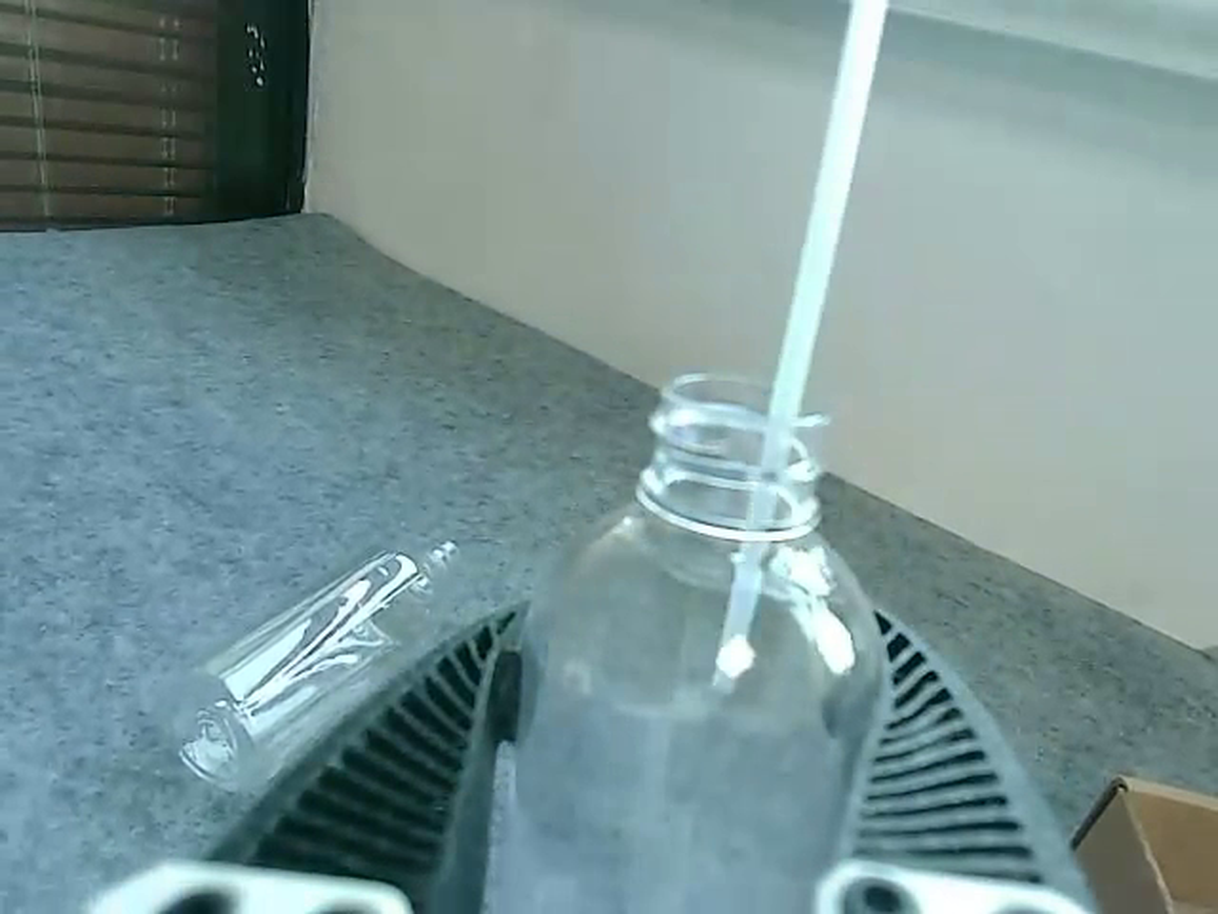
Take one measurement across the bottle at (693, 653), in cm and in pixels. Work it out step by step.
Physical size ≈ 4.8 cm
Opposite edges: (522, 636), (882, 672)
Size in pixels = √((882 - 522)² + (672 - 636)²) = 362 px
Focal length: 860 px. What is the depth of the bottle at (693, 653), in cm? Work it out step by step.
Distance from the camera = focal length × physical size / size in pixels = 860 × 4.8 / 362 = 11.4 cm
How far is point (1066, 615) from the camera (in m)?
0.420
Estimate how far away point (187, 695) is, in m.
0.273
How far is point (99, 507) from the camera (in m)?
0.346
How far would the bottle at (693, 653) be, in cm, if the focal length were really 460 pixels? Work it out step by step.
Distance from the camera = focal length × physical size / size in pixels = 460 × 4.8 / 362 = 6.1 cm
